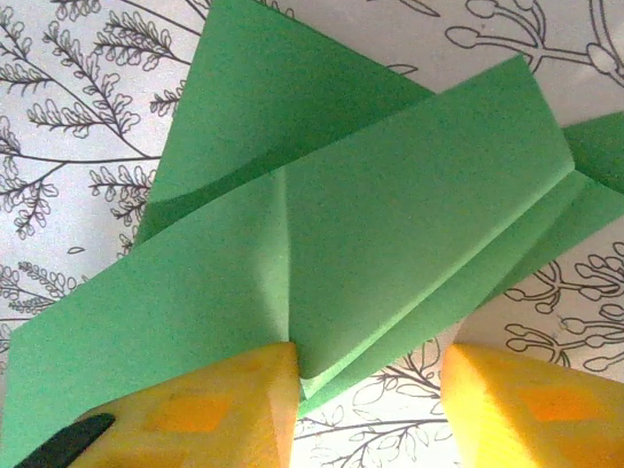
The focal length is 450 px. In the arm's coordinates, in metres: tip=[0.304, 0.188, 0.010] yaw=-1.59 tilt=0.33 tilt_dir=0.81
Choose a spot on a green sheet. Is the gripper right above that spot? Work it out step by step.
Green sheet: at (340, 209)
Going straight down, the gripper lands at: (376, 363)
Offset right in the image ≈ -0.006 m
Offset up in the image ≈ 0.034 m
Image right, in the arm's axes = (cos(yaw), sin(yaw)) = (cos(-1.59), sin(-1.59)) = (-0.019, -1.000)
Image up, in the arm's axes = (-sin(yaw), cos(yaw)) = (1.000, -0.019)
Move = offset right × image right + offset up × image up = -0.006 × (-0.019, -1.000) + 0.034 × (1.000, -0.019) = (0.034, 0.005) m
Target = tip + move = (0.304, 0.188) + (0.034, 0.005) = (0.338, 0.193) m
Length of the move = √(0.034² + 0.005²) = 0.034 m
Lined up (within 0.02 m)? 0.034 ≥ 0.02, so no
